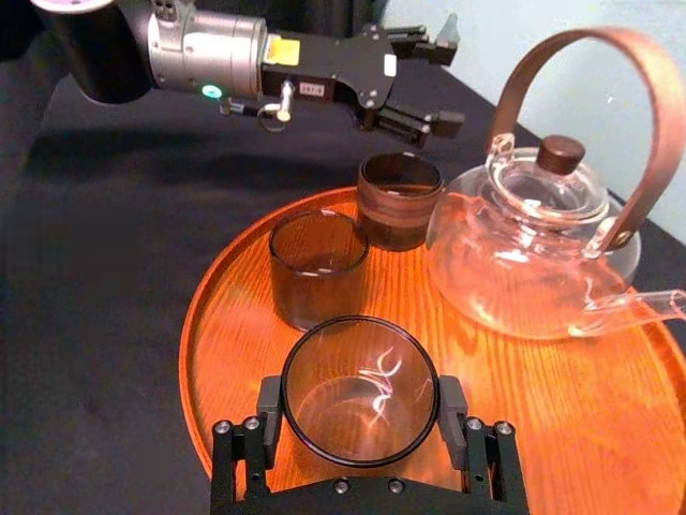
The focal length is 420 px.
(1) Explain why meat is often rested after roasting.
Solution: Resting lets the juices redistribute so the meat stays moist when it is cut.
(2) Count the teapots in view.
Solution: One teapot
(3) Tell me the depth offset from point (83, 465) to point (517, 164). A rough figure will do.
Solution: Approximately 6 cm.
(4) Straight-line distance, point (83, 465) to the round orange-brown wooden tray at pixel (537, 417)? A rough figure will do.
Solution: Roughly 26 cm.
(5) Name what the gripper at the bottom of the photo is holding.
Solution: A clear glass cup
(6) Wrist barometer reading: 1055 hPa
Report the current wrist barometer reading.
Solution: The wrist barometer reads 1055 hPa.
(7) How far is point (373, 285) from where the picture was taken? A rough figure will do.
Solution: 33 cm from the camera.
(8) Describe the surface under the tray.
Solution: A black cloth-like surface
